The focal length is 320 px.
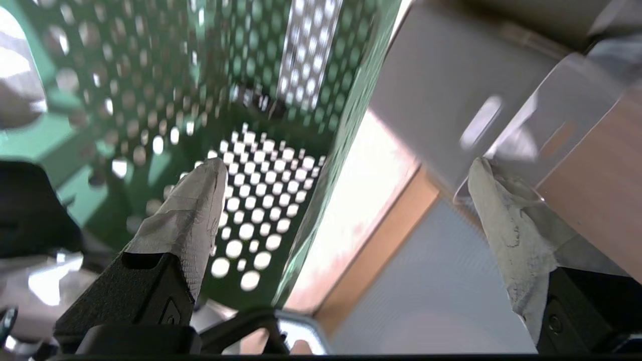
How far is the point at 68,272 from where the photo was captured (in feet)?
1.022

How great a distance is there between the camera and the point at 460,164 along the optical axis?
0.510m

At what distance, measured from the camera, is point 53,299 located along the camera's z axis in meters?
0.307

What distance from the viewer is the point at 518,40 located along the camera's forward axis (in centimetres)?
43.0

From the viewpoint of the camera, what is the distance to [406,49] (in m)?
0.531

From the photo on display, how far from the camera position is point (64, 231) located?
34.0 cm
